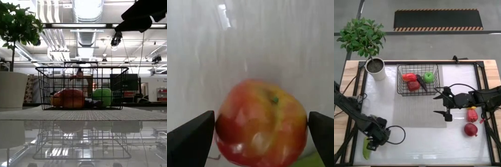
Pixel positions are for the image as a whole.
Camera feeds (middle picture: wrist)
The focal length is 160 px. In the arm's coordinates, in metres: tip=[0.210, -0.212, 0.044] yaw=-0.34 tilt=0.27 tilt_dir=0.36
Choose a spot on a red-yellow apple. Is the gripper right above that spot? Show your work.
Red-yellow apple: at (236, 128)
Going straight down, the gripper lands at: (262, 117)
Error right in the image ≈ -0.020 m
Error up in the image ≈ -0.001 m
Image right, in the arm's axes = (cos(yaw), sin(yaw)) = (cos(-0.34), sin(-0.34)) = (0.943, -0.333)
Image up, in the arm's axes = (-sin(yaw), cos(yaw)) = (0.333, 0.943)
Move = error right × image right + error up × image up = -0.020 × (0.943, -0.333) + (-0.001) × (0.333, 0.943) = (-0.019, 0.006) m
Target = tip + move = (0.210, -0.212) + (-0.019, 0.006) = (0.191, -0.206) m
Distance to move = √((-0.019)² + 0.006²) = 0.01992 m
Lined up (within 0.02 m)? 0.01992 < 0.02, so yes
